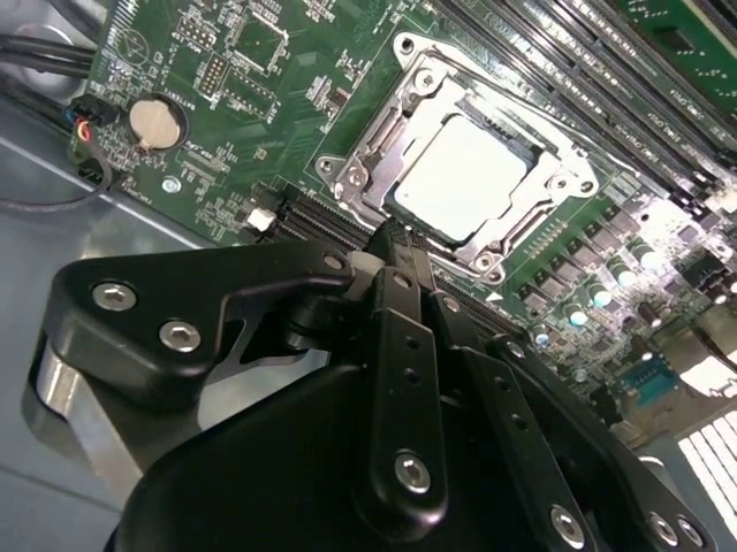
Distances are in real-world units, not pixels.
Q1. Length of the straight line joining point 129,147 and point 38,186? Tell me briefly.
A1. They're about 3.8 centimeters apart.

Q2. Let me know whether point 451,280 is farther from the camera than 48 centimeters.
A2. Nope.

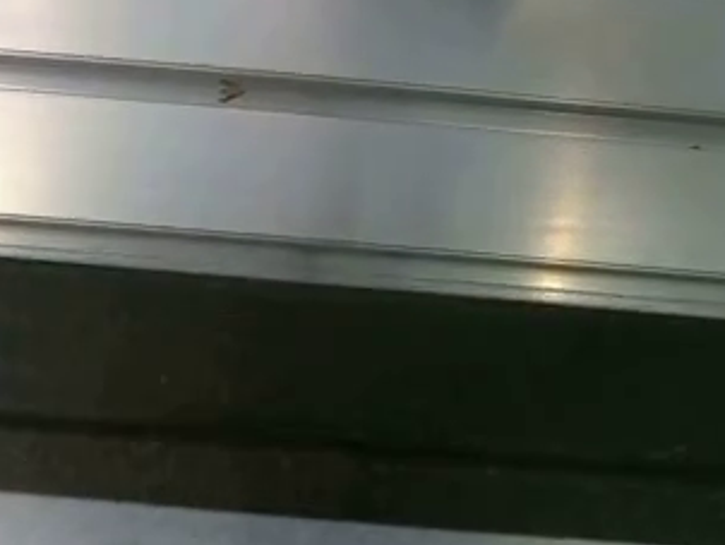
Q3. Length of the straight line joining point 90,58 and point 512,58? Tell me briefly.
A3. They're about 10.4 centimeters apart.

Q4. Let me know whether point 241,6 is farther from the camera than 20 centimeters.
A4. Yep.

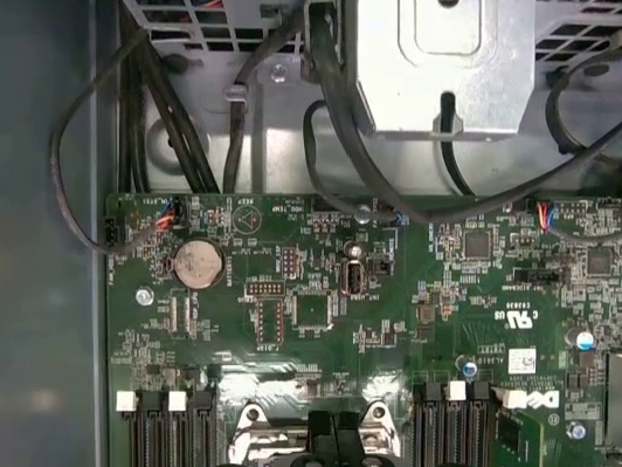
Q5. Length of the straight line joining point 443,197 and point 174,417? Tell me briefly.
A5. They're about 15.1 centimeters apart.

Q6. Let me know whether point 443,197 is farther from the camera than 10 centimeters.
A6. Yep.

